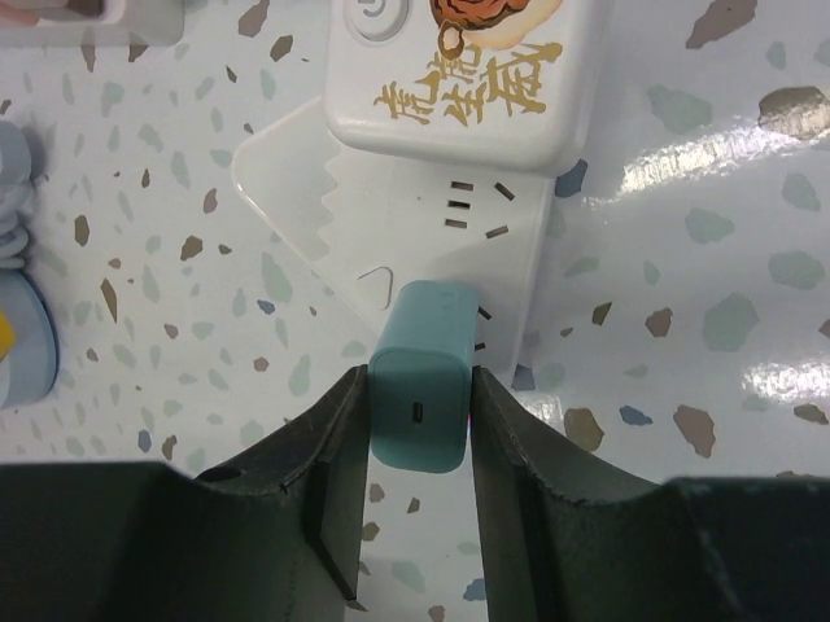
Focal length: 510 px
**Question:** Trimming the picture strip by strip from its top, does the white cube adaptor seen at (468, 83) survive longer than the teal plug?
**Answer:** No

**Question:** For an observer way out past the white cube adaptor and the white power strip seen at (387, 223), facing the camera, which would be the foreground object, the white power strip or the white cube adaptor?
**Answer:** The white power strip

